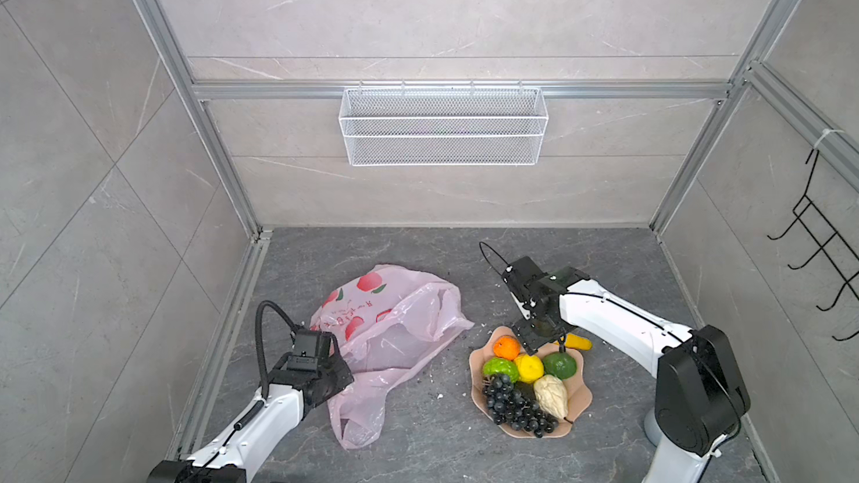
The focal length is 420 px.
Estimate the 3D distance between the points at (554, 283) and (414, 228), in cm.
63.5
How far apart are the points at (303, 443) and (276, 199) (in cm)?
66.5
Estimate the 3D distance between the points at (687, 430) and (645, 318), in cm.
13.8
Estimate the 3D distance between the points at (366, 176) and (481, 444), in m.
0.714
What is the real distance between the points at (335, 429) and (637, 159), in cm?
97.1
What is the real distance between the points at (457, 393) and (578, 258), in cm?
51.5
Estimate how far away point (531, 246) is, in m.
1.190
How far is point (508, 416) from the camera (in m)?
0.800
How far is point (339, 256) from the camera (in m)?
1.166
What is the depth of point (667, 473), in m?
0.592
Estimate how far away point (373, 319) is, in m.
0.918
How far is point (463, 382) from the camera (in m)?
0.934
